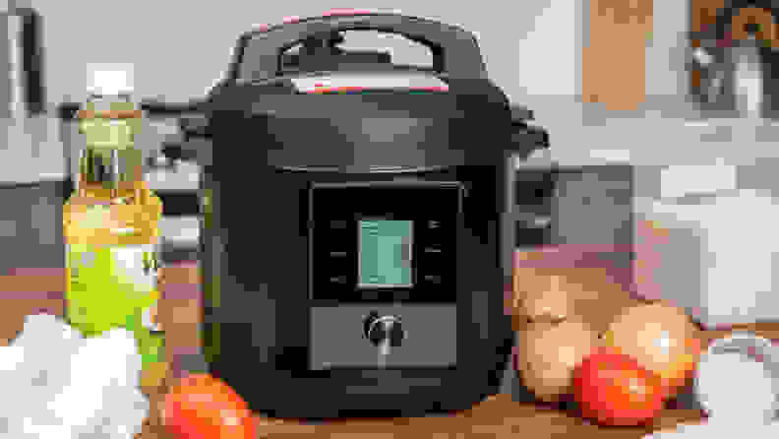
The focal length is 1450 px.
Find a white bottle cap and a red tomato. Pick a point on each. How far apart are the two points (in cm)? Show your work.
White bottle cap: pixel (110, 79), depth ~ 108.7 cm
Red tomato: pixel (617, 390), depth ~ 110.5 cm
Offset in the image plane ~ 45.1 cm
Depth offset = 110.5 - 108.7 = 1.8 cm
Total distance = sqrt(offset in the image plane**2 + depth offset**2) = sqrt(45.1**2 + 1.8**2) = 45.1 cm
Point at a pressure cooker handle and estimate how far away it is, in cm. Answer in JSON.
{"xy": [413, 29], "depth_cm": 126.7}
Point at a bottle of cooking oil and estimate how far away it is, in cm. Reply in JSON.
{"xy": [114, 233], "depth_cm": 117.8}
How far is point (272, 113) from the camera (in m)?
1.113
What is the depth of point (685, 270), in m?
1.379
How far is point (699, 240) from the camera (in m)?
1.347
